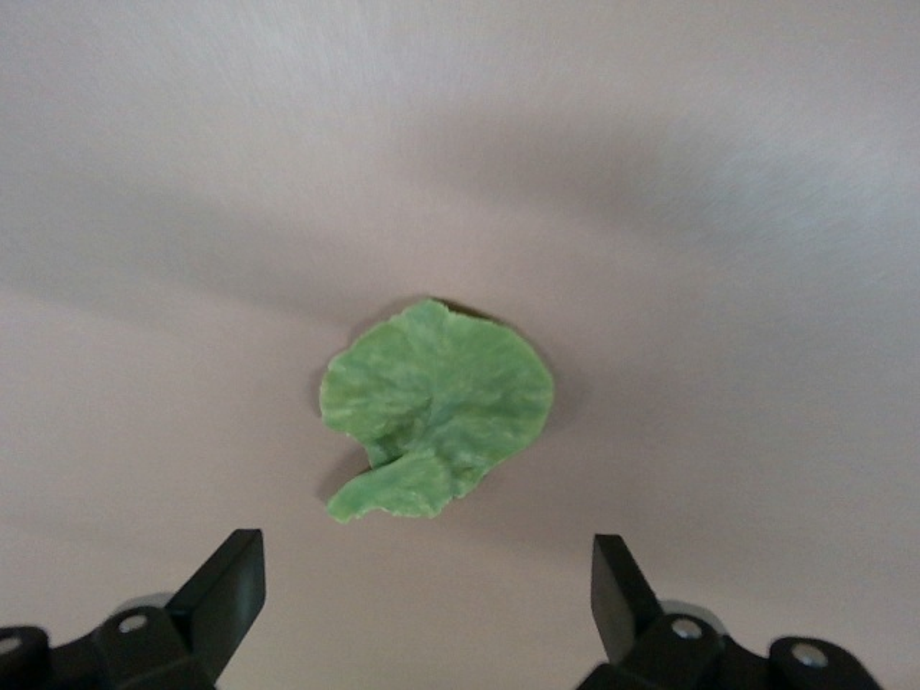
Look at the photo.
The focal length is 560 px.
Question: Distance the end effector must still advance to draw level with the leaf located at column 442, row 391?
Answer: about 127mm

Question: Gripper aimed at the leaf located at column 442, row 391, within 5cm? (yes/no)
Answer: yes

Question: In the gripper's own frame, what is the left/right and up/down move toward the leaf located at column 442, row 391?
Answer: left by 2mm, up by 30mm

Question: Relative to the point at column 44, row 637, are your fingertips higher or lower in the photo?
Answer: higher

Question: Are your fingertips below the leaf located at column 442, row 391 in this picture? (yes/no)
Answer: yes

